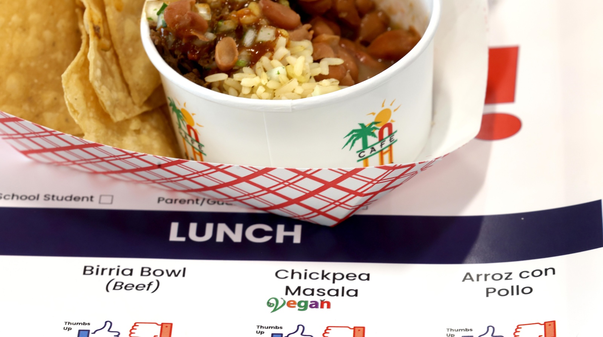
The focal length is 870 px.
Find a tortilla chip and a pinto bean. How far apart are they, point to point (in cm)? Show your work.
Tortilla chip: pixel (100, 121), depth ≈ 28.5 cm
Pinto bean: pixel (393, 44), depth ≈ 28.7 cm
Difference in the image plane ≈ 9.9 cm
Depth difference = 28.7 − 28.5 = 0.2 cm
Distance = √(difference in the image plane² + depth difference²) = √(9.9² + 0.2²) = 9.9 cm
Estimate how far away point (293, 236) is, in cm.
28.5
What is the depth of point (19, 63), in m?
0.292
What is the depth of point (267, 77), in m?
0.268
